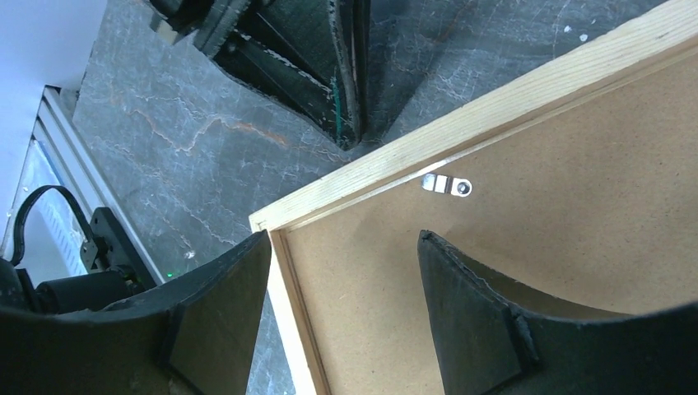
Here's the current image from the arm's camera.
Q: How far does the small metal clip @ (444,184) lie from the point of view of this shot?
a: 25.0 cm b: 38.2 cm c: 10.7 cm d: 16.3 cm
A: d
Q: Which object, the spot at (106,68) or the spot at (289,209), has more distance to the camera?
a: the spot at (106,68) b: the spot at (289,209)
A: a
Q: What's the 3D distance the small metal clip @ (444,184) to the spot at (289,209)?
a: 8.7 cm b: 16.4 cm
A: a
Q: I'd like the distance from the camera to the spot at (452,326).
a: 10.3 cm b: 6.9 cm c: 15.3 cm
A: a
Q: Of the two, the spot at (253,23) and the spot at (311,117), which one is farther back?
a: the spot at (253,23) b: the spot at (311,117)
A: b
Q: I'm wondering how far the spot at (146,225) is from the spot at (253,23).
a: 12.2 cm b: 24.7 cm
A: b
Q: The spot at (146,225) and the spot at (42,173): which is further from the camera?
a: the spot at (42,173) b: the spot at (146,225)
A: a
